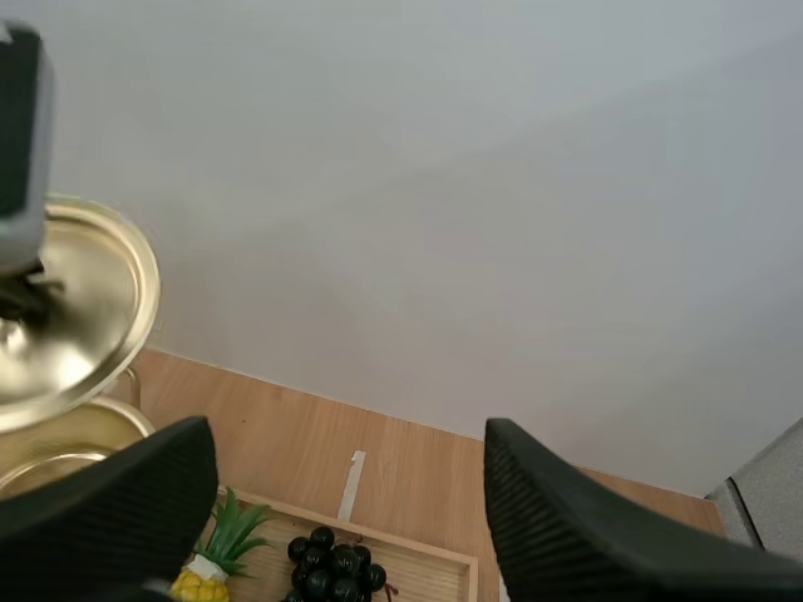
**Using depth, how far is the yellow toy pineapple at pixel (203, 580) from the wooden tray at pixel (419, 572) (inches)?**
7.4

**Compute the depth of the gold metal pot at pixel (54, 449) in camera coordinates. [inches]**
16.7

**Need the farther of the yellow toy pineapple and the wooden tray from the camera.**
wooden tray

